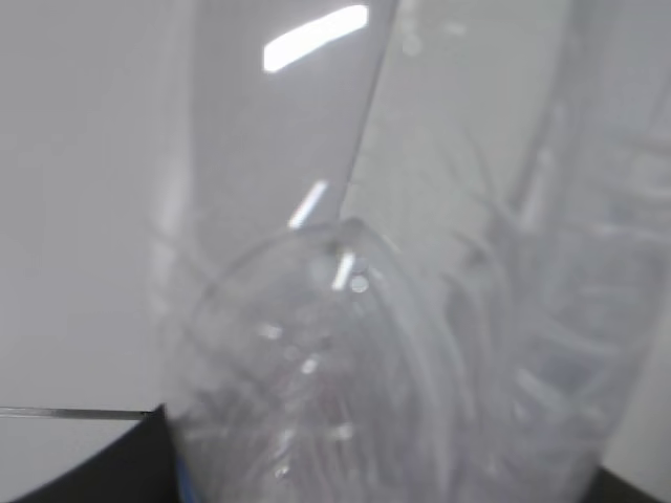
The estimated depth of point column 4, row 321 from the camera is 0.31 m.
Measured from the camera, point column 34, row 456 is 0.35 m away.
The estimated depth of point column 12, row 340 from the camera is 0.31 m.
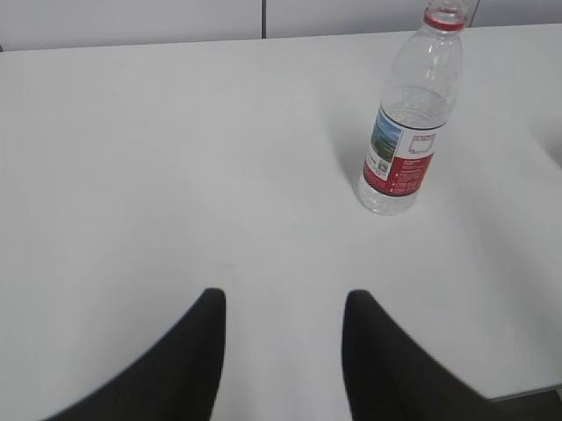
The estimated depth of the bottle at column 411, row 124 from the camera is 0.36 m.
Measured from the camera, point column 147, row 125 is 0.54 m away.
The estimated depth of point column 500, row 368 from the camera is 0.35 m.
